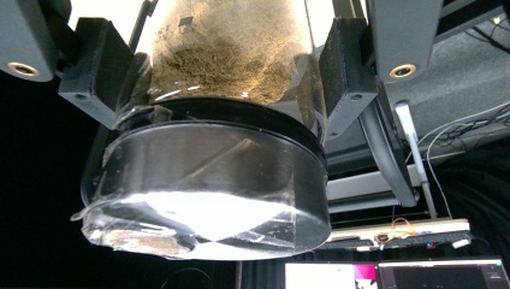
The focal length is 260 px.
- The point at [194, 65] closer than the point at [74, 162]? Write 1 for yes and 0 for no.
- 1
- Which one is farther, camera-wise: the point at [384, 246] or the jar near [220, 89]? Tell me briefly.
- The point at [384, 246].
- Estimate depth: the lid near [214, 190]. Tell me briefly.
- Roughly 5.0cm.
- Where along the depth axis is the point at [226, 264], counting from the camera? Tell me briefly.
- Around 160.5cm.
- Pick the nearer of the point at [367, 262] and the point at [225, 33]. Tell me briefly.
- That's the point at [225, 33].
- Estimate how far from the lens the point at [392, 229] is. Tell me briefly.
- About 132.5cm from the camera.
